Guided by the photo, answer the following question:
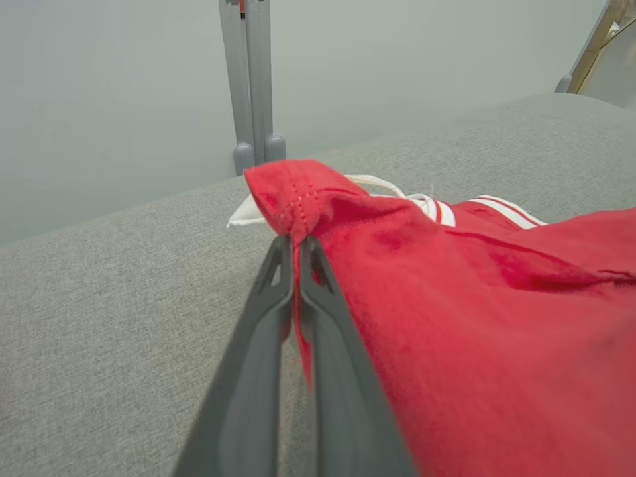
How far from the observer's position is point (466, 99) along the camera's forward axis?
0.843 meters

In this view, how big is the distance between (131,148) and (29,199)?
17.9cm

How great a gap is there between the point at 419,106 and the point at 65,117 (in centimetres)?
71.3

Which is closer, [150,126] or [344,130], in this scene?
[150,126]

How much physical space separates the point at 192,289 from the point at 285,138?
0.487 meters

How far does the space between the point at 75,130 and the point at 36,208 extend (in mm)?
154

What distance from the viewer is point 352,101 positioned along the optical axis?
0.665 m

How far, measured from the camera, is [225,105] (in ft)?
1.747

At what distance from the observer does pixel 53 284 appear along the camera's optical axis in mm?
214

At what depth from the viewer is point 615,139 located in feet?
1.393

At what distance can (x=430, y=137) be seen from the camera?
406 mm

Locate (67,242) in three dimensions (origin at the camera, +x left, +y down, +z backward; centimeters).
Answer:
(21.2, 0.4, -25.0)

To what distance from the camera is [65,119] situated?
419 millimetres

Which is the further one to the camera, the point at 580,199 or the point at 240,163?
the point at 240,163

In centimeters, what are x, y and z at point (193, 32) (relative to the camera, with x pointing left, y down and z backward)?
(18.0, -30.0, -43.8)

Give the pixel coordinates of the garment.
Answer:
[491,318]

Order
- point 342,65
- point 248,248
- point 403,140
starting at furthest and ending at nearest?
point 342,65
point 403,140
point 248,248

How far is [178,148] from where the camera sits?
0.539 metres
